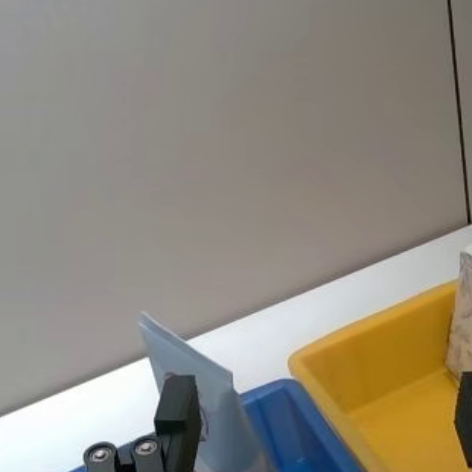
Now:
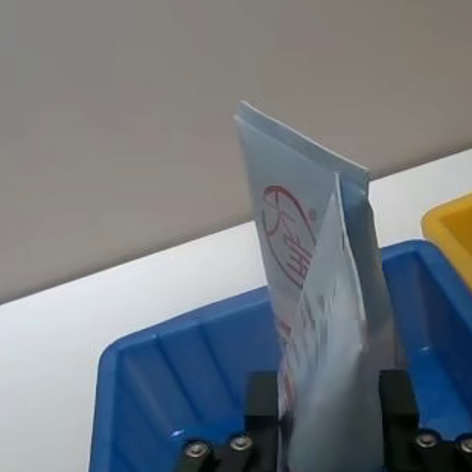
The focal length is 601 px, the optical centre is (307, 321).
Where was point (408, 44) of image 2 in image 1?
[269, 209]
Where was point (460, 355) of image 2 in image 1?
[323, 465]
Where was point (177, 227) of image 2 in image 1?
[81, 367]
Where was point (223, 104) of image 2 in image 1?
[119, 264]
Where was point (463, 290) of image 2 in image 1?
[320, 417]
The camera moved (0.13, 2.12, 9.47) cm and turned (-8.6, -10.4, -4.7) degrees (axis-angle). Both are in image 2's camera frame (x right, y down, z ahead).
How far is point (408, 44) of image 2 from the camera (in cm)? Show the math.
Match in image 1: (269, 209)
Lens distortion: small
Corrected for the turn = (269, 209) rotated by (8.6, 10.4, 4.7) degrees = (393, 113)
Disparity in y = 113 − 44 = 69 px
Pixels from centre = 113 − 321 = -208 px
Depth = (focal length × move down − pixels from centre × move ahead) ÷ disparity = (601 × 2.12 − (-208) × 9.47) ÷ 69 = (1274.12 − (-1969.76)) ÷ 69 = 3243.88 ÷ 69 = 47.0 cm
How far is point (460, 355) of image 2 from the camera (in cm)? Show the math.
Match in image 1: (323, 465)
Lens distortion: small
Corrected for the turn = (323, 465) rotated by (8.6, 10.4, 4.7) degrees = (424, 379)
Disparity in x = 424 − 460 = -36 px
Pixels from centre = 424 − 307 = 117 px
Depth = (focal length × move right − pixels from centre × move ahead) ÷ disparity = (601 × 0.13 − 117 × 9.47) ÷ (-36) = (78.13 − 1107.99) ÷ (-36) = -1029.86 ÷ (-36) = 28.6 cm
